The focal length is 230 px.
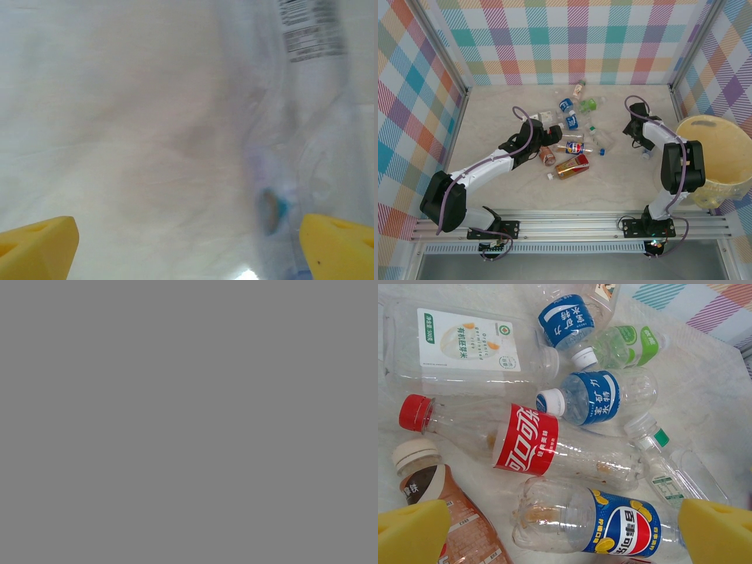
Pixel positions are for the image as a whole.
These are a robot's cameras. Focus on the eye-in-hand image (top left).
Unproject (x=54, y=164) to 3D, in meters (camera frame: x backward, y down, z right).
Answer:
(-0.149, 0.015, -0.085)

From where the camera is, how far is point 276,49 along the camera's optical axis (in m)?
0.14

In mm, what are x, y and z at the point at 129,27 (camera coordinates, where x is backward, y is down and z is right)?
(-148, -73, -35)

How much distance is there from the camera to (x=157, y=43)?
0.482 feet

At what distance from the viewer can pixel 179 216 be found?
0.15m

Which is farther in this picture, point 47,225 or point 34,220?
point 34,220

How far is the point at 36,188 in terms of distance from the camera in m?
0.15

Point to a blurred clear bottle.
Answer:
(304, 146)

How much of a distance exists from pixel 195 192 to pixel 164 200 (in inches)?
0.80

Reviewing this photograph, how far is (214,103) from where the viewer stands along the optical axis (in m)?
0.14

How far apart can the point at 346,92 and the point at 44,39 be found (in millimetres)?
197

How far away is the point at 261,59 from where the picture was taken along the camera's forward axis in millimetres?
145

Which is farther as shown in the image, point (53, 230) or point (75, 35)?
point (75, 35)

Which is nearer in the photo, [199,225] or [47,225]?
[47,225]

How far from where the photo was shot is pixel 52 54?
0.15 m

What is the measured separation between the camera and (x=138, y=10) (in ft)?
0.48

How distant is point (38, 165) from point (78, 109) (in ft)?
0.15

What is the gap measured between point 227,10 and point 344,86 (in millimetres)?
88
